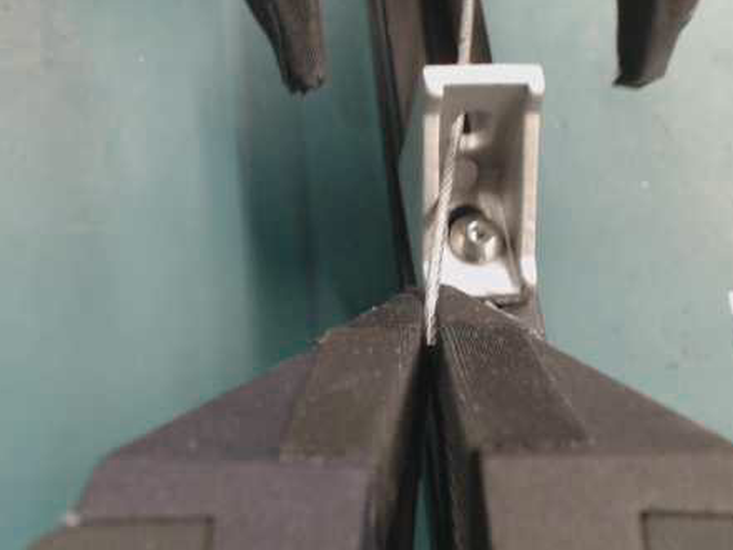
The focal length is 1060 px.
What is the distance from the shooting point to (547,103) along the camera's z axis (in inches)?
9.50

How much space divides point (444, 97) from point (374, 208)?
0.201ft

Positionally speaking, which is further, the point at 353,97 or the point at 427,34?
the point at 353,97

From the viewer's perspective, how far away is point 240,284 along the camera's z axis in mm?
209

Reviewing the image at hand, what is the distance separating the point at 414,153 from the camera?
17.0cm

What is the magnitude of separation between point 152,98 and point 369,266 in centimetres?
6.1

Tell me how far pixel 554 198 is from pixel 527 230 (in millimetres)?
62

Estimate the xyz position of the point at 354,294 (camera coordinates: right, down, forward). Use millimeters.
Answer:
(-2, 4, 211)

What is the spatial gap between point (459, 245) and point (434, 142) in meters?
0.019

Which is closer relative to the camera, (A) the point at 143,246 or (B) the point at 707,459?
(B) the point at 707,459

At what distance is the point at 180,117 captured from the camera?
0.744 feet

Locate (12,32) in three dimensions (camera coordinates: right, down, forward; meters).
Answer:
(-0.077, -0.053, 0.233)

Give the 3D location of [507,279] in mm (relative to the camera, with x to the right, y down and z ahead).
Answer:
(23, 1, 172)

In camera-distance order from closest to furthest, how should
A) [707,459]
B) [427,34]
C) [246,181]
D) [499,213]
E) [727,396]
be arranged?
[707,459] < [727,396] < [499,213] < [427,34] < [246,181]

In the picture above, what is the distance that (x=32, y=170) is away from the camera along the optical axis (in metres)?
0.216

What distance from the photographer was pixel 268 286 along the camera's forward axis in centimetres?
20.9

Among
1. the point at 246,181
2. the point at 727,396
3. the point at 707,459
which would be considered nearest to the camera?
the point at 707,459

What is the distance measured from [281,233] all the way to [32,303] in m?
0.050

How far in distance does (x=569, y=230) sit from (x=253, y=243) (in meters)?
0.067

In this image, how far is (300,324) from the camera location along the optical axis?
0.206 m

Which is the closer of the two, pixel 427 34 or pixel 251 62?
pixel 427 34

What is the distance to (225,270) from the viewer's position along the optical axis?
210 mm

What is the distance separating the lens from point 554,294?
8.52 inches
